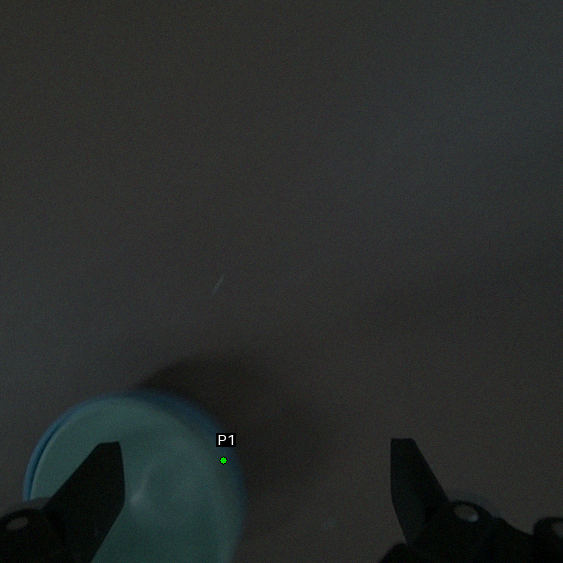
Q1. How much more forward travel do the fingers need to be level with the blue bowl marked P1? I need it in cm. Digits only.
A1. 10.7

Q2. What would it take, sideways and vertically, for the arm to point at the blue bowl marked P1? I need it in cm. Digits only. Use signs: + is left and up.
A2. [2.8, -6.1]

